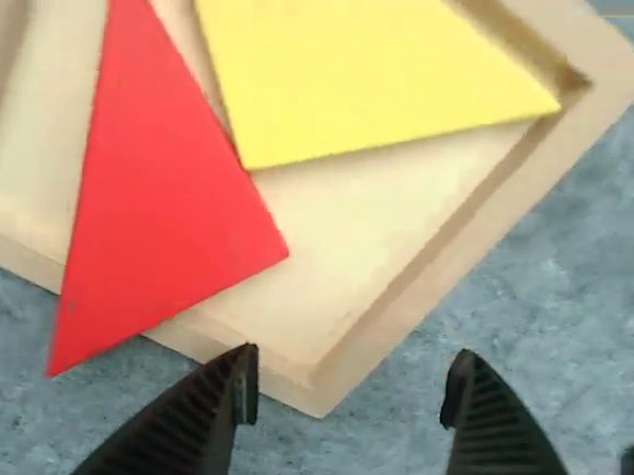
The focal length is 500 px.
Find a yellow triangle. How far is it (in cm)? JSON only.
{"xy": [358, 66], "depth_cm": 9.9}
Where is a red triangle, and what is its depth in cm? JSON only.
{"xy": [155, 209], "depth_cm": 11.3}
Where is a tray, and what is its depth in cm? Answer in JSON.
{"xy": [446, 266], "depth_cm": 12.3}
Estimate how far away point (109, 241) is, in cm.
11.7
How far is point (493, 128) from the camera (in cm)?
11.0
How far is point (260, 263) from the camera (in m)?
0.121
